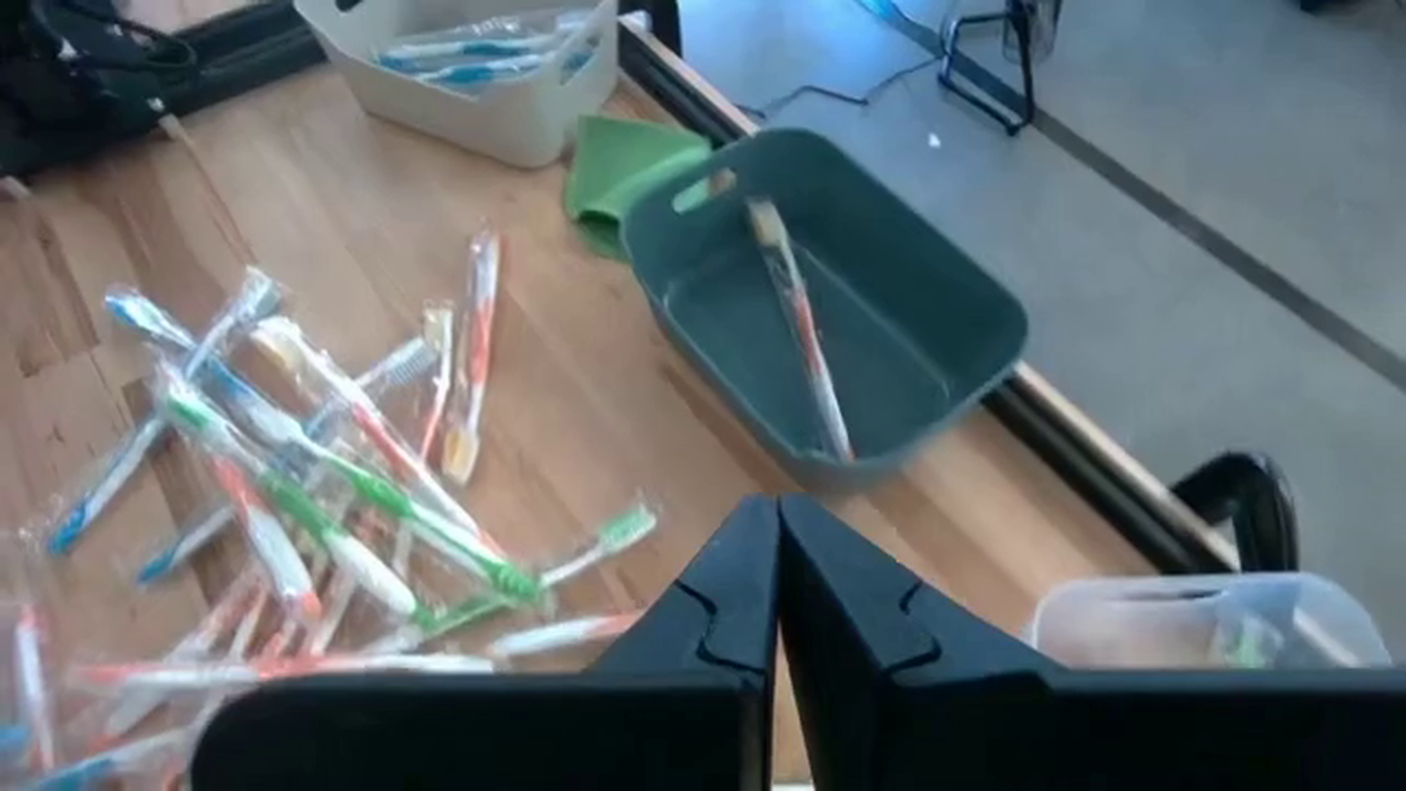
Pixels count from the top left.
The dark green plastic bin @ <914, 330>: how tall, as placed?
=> roughly 7.1 centimetres
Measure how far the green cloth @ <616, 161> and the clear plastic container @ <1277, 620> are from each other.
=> roughly 45.0 centimetres
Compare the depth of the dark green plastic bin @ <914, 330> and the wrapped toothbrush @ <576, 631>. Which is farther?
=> the dark green plastic bin
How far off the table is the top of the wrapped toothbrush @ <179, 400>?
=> roughly 4.4 centimetres
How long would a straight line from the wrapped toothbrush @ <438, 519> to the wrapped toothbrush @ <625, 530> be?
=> roughly 9.4 centimetres
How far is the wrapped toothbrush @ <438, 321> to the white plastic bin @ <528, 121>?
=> roughly 15.2 centimetres
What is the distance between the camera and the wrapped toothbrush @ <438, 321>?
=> roughly 43.2 centimetres
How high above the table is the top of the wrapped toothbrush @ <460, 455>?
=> roughly 1.5 centimetres
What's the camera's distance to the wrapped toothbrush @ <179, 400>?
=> roughly 36.6 centimetres
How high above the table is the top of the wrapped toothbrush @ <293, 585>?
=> roughly 2.9 centimetres
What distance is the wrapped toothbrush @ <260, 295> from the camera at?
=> roughly 44.1 centimetres
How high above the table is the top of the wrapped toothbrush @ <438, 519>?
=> roughly 4.8 centimetres
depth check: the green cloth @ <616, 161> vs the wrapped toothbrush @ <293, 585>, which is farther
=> the green cloth
